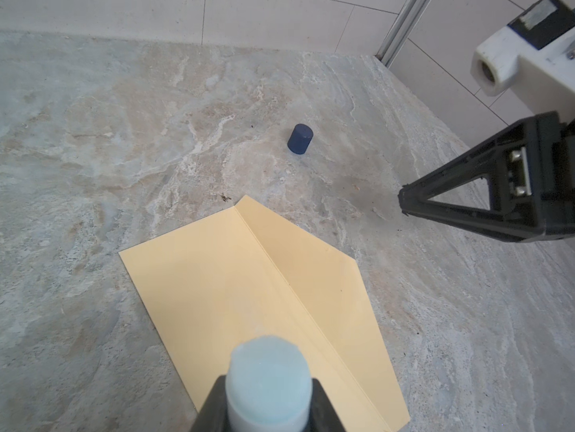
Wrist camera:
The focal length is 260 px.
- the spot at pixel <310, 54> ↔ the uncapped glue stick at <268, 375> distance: 0.58 metres
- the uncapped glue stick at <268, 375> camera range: 0.07 metres
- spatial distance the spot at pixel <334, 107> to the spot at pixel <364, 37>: 0.29 metres
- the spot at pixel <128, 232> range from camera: 0.21 metres
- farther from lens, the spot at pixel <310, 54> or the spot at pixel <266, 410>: the spot at pixel <310, 54>
